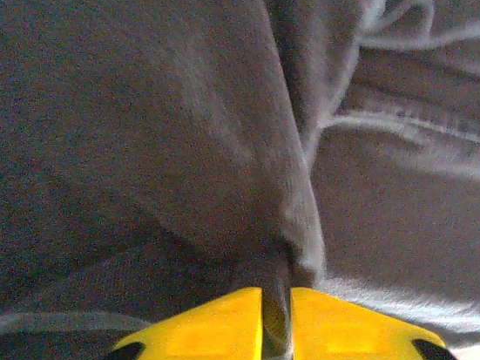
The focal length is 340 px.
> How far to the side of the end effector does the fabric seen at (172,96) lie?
Left 2.7 cm
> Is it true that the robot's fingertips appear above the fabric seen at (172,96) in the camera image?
No
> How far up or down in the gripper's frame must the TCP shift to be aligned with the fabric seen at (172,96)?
Up 5.2 cm
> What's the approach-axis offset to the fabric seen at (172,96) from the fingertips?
2.2 cm
